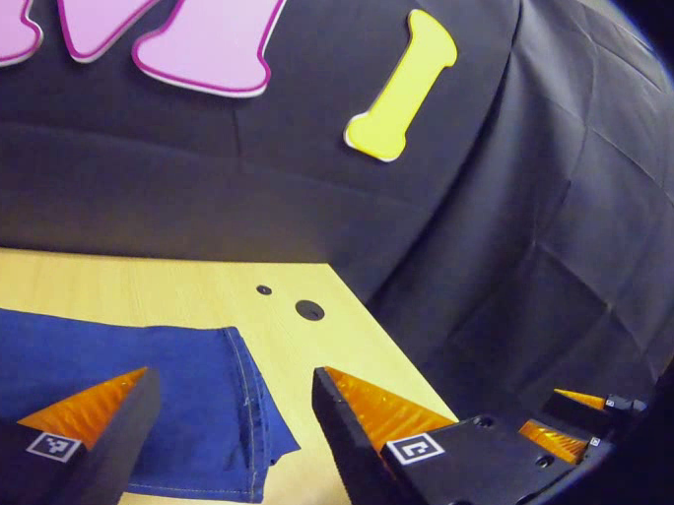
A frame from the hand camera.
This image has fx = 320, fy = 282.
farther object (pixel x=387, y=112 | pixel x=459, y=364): pixel x=459, y=364
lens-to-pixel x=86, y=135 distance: 206 mm
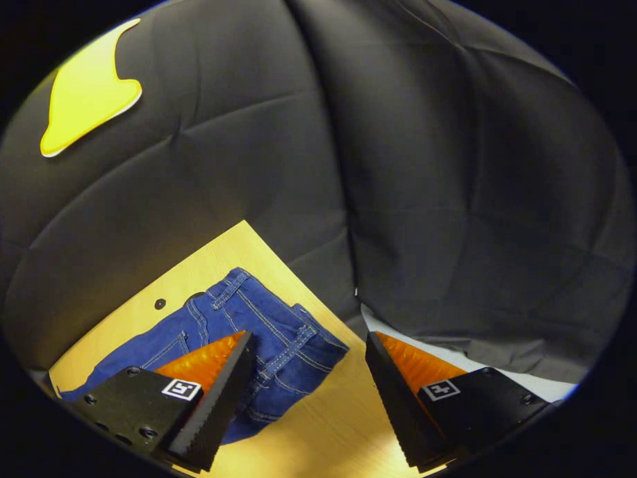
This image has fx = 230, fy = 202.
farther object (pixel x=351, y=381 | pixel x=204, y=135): pixel x=204, y=135
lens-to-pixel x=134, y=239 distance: 257 mm
